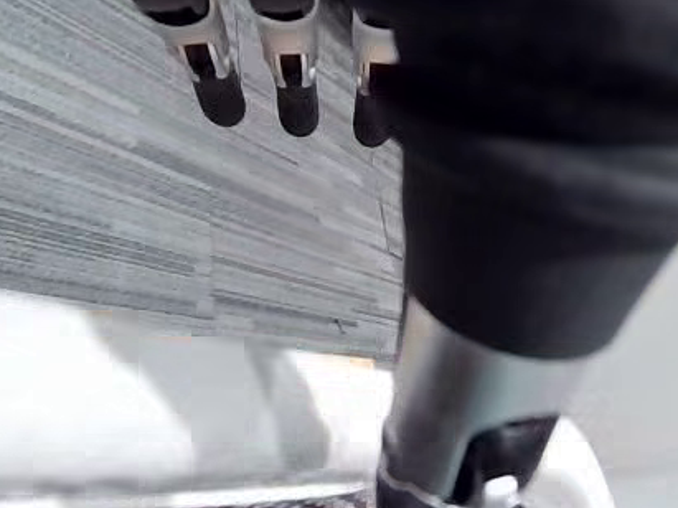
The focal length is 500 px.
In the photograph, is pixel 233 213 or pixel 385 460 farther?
pixel 233 213

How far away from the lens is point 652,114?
46 mm

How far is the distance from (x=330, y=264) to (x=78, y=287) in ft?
1.688

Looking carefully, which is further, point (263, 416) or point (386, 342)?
point (386, 342)

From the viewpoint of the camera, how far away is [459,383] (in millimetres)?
70

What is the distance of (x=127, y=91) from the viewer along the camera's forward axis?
770mm

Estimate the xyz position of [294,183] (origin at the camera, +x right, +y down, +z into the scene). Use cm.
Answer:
(-9.4, -14.7, 103.1)

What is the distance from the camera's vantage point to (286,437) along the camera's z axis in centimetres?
10.7

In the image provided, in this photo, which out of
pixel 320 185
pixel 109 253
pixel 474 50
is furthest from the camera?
pixel 320 185

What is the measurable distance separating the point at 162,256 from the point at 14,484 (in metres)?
0.678

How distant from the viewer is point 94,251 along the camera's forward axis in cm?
65.2

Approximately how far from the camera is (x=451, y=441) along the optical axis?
0.256 ft

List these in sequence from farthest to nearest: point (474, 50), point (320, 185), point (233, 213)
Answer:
point (320, 185) → point (233, 213) → point (474, 50)

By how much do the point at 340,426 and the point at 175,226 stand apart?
700mm

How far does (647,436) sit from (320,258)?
849mm

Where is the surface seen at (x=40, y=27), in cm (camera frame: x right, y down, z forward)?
(-41.5, -31.6, 68.8)

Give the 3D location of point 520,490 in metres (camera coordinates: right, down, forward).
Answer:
(0.031, 0.040, 0.085)

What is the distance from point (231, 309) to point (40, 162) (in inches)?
13.09

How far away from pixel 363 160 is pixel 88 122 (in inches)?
29.16

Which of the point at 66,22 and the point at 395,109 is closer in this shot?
the point at 395,109

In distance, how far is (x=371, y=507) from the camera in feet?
0.394

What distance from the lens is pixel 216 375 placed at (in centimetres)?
10.2

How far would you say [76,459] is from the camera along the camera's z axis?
8.6 cm
